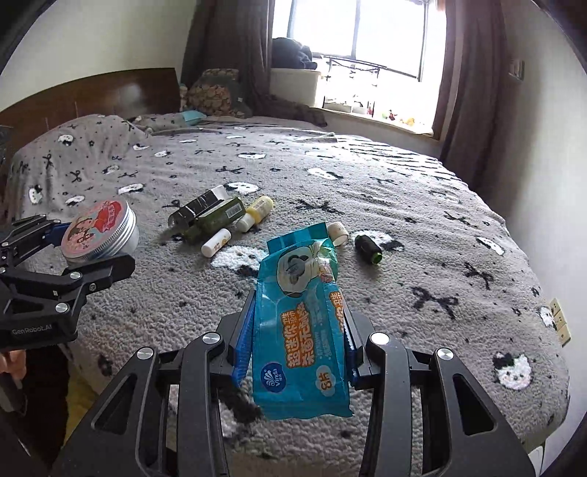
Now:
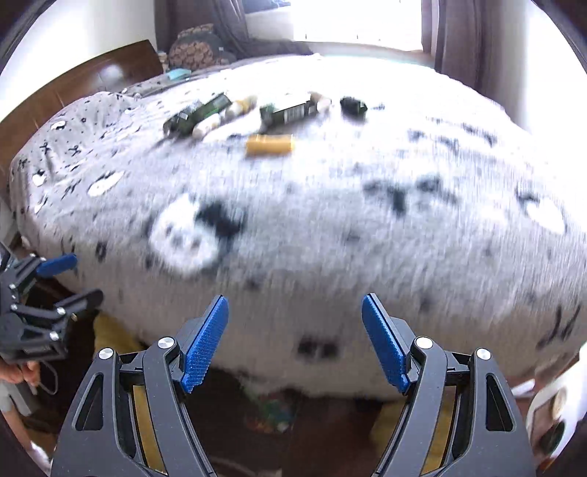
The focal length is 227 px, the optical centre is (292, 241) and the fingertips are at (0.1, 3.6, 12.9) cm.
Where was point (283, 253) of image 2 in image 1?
[293, 439]
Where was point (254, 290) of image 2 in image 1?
[267, 458]
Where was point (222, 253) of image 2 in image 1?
[240, 430]
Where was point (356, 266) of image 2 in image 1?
[346, 451]
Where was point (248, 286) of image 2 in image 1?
[263, 456]
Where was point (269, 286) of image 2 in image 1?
[279, 458]
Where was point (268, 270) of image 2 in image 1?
[280, 448]
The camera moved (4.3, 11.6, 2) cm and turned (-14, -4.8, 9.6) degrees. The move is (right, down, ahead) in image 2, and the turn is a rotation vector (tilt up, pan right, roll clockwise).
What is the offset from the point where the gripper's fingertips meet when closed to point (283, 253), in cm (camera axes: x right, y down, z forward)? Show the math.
In image 1: (293, 439)
Lens distortion: too large to triangulate
Depth ≈ 14.7 cm
Right of the camera = (x - centre x) · depth / focal length = (283 - 292) · 14.7 / 227 = -0.6 cm
Down from the camera = (y - centre y) · depth / focal length = (253 - 241) · 14.7 / 227 = 0.8 cm
From the fingertips = (right, down, depth) - fingertips = (-0.6, 0.8, 14.7) - (0.1, 3.6, 12.9) = (-0.7, -2.8, 1.8) cm
Between the fingers? no
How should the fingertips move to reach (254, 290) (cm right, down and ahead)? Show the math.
In image 1: (267, 458)
Lens distortion: too large to triangulate
Depth ≈ 14.2 cm
Right of the camera = (x - centre x) · depth / focal length = (254 - 292) · 14.2 / 227 = -2.4 cm
Down from the camera = (y - centre y) · depth / focal length = (290 - 241) · 14.2 / 227 = 3.1 cm
From the fingertips = (right, down, depth) - fingertips = (-2.4, 3.1, 14.2) - (0.1, 3.6, 12.9) = (-2.5, -0.5, 1.3) cm
Between the fingers? maybe
